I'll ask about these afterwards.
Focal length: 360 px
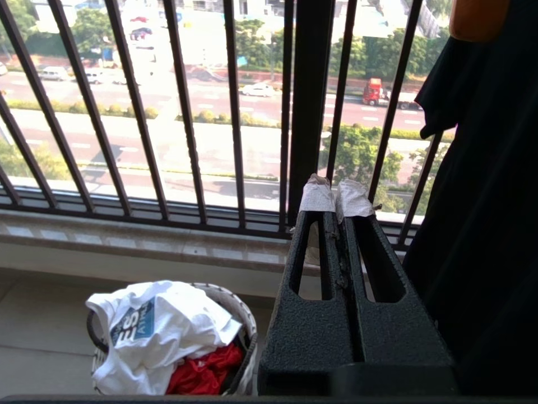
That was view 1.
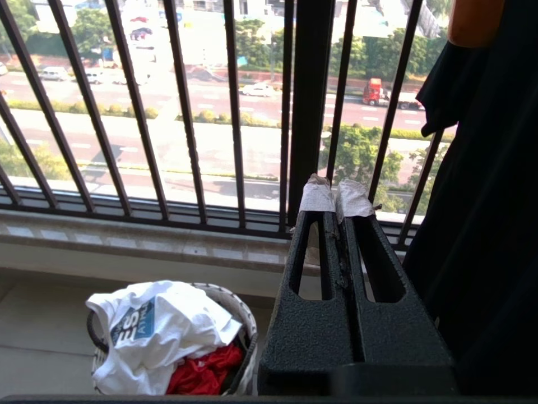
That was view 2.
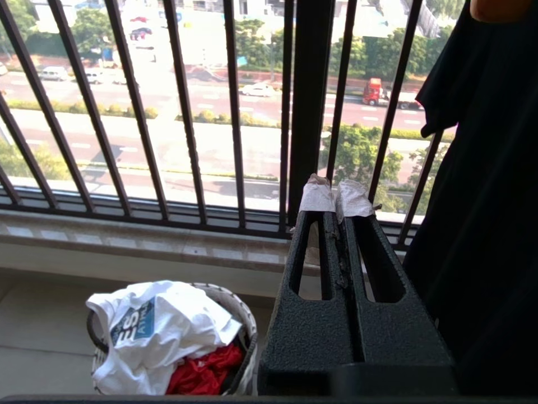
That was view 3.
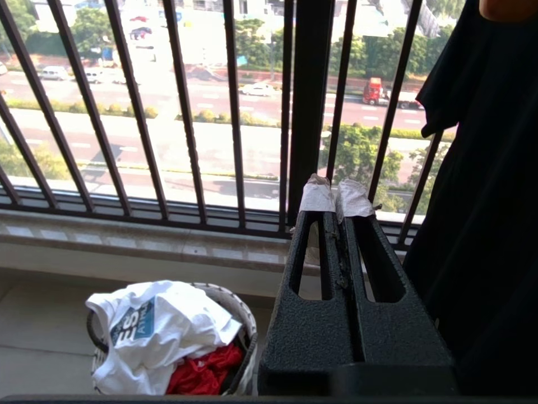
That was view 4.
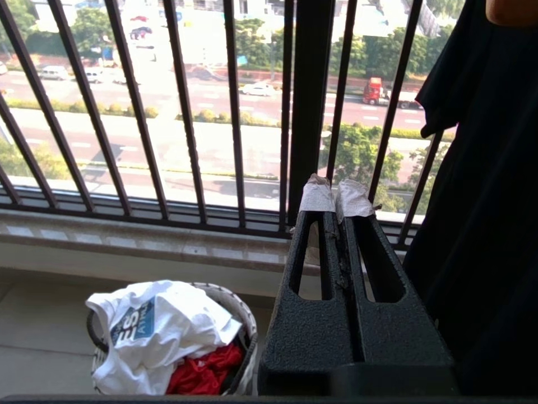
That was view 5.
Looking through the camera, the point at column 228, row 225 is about 119.0 centimetres away.
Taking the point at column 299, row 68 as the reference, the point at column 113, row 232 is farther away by 41.4 centimetres.
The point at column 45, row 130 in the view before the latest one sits 110.2 centimetres from the camera.
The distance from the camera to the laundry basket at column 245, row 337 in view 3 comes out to 93.7 centimetres.
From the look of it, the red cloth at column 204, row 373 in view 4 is 82.3 centimetres from the camera.
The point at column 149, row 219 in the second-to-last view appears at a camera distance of 122.1 centimetres.
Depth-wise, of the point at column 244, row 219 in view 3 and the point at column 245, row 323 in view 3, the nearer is the point at column 245, row 323 in view 3.
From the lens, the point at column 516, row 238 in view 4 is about 42.4 centimetres away.
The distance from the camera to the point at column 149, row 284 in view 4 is 99.8 centimetres.
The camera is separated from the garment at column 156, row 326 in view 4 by 84.2 centimetres.
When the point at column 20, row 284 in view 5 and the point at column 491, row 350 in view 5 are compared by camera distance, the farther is the point at column 20, row 284 in view 5.
